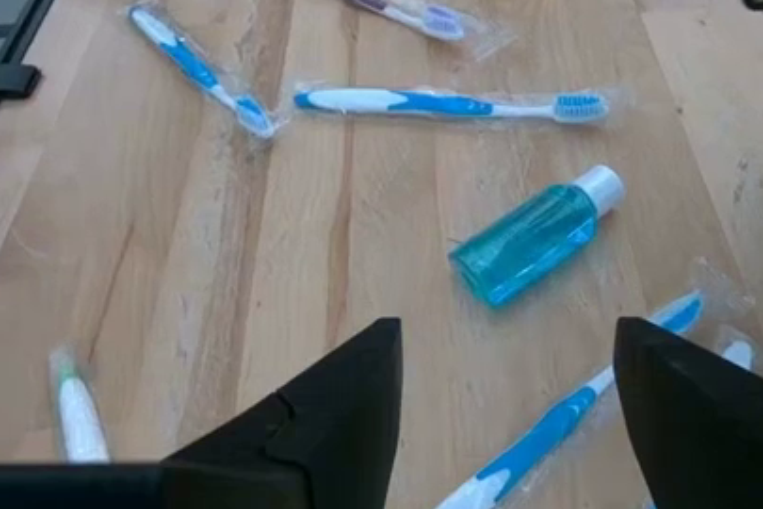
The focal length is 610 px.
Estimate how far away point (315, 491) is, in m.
0.060
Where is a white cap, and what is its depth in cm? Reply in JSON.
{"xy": [600, 183], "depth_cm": 29.4}
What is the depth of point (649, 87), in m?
0.359
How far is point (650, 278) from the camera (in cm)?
28.6
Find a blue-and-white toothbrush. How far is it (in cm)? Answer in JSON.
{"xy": [172, 44], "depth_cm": 39.5}
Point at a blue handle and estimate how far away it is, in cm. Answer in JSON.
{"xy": [549, 432], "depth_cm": 24.4}
